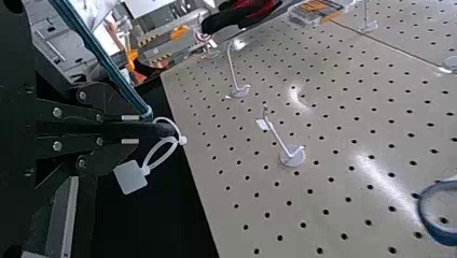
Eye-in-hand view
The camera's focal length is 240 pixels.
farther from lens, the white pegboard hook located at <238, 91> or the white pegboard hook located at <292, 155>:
the white pegboard hook located at <238, 91>
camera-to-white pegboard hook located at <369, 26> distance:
0.457 m
